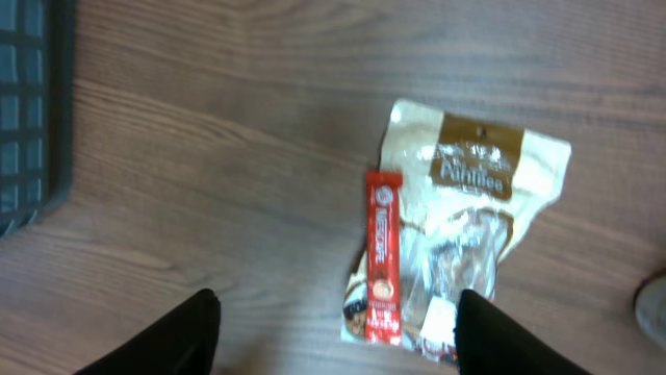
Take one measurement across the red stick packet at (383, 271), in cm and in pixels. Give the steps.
Actual size ≈ 15.8 cm
Opposite edges: (383, 343), (384, 172)
Apparent size = √((384 − 383)² + (343 − 172)²) = 171 px
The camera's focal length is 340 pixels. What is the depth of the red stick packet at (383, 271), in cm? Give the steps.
Distance from the camera = focal length × actual size ÷ apparent size = 340 × 15.8 ÷ 171 = 31.4 cm
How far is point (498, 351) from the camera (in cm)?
7.0
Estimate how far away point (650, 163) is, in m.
0.287
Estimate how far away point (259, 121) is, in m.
0.312
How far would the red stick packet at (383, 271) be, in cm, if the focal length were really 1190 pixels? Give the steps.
Distance from the camera = focal length × actual size ÷ apparent size = 1190 × 15.8 ÷ 171 = 110.0 cm
